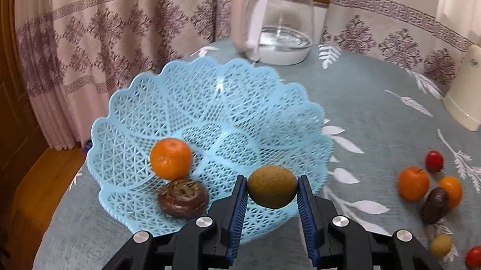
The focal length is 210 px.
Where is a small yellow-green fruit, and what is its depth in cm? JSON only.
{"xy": [272, 185], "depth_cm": 11.1}
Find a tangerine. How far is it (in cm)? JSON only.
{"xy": [170, 154], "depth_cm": 16.3}
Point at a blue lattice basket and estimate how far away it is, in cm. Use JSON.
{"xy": [241, 120], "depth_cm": 24.7}
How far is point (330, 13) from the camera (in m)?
0.483
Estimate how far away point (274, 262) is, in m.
0.140
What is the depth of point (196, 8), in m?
0.504
